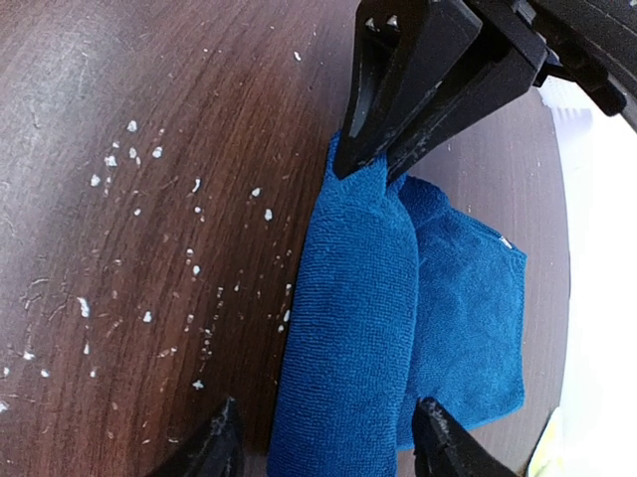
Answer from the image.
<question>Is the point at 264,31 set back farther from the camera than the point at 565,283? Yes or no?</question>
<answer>no</answer>
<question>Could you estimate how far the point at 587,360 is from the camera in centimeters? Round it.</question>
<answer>39 cm</answer>
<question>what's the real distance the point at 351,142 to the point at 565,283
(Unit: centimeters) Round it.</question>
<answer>49 cm</answer>
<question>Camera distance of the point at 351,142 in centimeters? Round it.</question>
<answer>12 cm</answer>
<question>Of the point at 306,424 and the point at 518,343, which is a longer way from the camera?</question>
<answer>the point at 518,343</answer>
